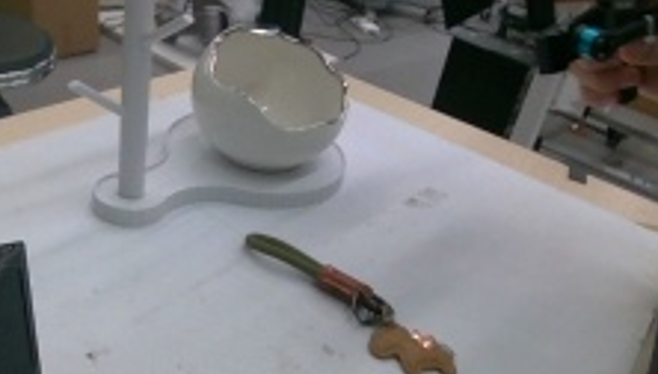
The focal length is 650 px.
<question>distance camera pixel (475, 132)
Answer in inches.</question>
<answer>Its depth is about 31.0 inches.</answer>
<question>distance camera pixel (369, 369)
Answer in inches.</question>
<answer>Its depth is about 15.7 inches.</answer>
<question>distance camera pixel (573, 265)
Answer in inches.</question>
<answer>Its depth is about 22.2 inches.</answer>
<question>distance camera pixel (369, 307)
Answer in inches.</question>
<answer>Its depth is about 17.3 inches.</answer>
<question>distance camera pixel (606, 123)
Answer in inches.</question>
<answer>Its depth is about 105.6 inches.</answer>
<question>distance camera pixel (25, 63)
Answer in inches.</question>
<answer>Its depth is about 46.9 inches.</answer>
